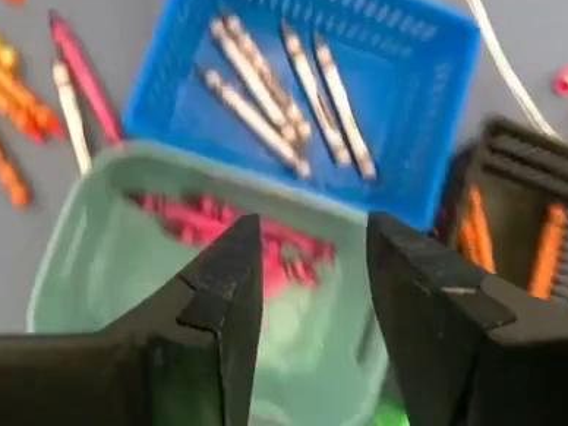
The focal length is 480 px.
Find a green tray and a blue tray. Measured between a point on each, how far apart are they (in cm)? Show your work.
Green tray: at (114, 256), depth ≈ 25.4 cm
Blue tray: at (404, 43), depth ≈ 27.6 cm
Difference in the image plane ≈ 20.0 cm
Depth difference = 27.6 - 25.4 = 2.2 cm
Distance = √(difference in the image plane² + depth difference²) = √(20.0² + 2.2²) = 20.1 cm
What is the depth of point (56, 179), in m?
0.258
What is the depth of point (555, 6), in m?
0.321
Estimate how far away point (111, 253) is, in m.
0.254
